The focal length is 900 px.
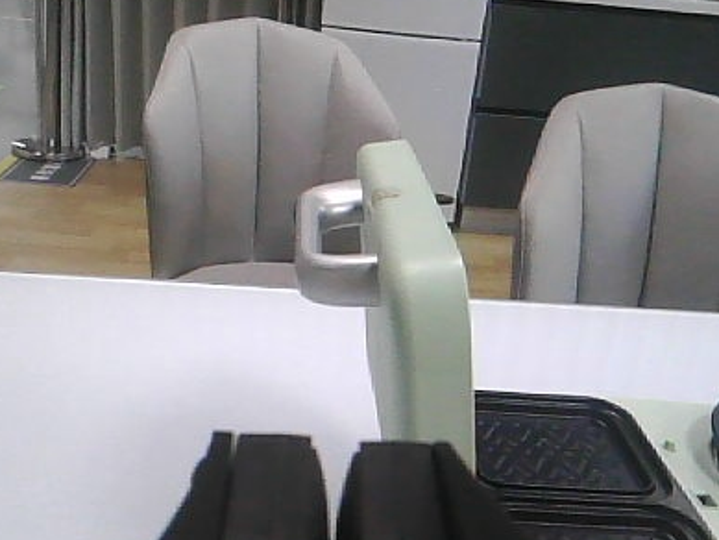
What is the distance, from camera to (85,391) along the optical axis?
2.314 feet

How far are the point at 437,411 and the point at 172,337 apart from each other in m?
0.488

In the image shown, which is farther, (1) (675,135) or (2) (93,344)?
(1) (675,135)

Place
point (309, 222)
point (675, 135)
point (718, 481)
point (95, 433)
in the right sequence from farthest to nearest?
point (675, 135) > point (95, 433) > point (718, 481) > point (309, 222)

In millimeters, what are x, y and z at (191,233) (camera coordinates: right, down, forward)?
(-314, -67, 1687)

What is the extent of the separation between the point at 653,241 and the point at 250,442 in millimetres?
1416

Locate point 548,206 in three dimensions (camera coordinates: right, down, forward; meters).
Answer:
(0.276, -0.093, 1.338)

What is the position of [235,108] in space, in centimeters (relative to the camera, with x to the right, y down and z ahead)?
(-23.3, -30.4, 170.9)

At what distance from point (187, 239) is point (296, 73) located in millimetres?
380

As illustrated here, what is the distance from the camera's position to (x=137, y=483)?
0.602 m

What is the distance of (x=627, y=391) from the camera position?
0.791 meters

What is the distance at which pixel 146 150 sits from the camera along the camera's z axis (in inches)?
62.56

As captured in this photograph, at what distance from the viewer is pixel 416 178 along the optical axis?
1.524 feet

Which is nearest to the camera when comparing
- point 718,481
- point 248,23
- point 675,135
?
point 718,481

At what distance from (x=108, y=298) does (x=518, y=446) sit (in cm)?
45.2

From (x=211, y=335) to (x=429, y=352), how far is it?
49.3 cm

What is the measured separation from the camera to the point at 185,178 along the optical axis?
164.2cm

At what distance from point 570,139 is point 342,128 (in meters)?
0.496

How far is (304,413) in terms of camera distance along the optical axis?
2.320 feet

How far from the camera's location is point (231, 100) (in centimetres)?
170.3

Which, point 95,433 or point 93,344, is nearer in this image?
point 95,433

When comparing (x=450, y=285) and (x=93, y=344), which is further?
(x=93, y=344)

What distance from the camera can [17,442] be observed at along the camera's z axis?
0.631 m
